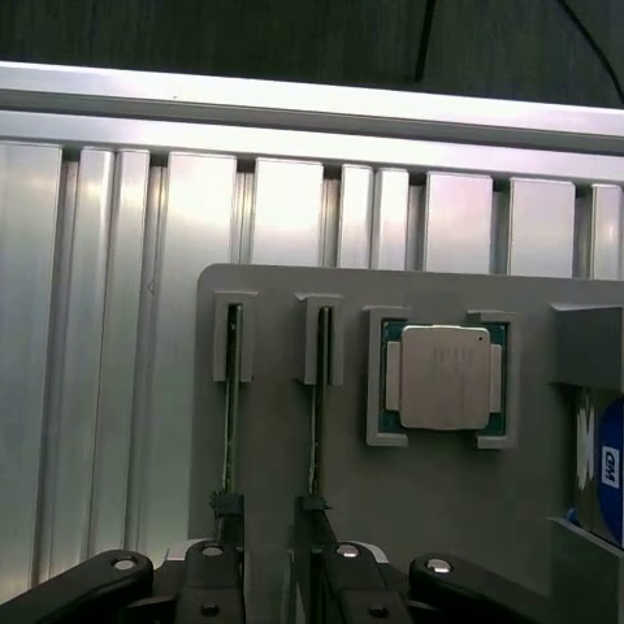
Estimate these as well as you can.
Prompt: Is there more horizontal room between the square silver processor at [443, 377] and the right edge of the photo than between it and the left edge?
Response: No.

Prompt: To find the square silver processor at [443, 377] in a copy of this photo rotated 180 degrees, should you look on the right or left?
Response: Left.

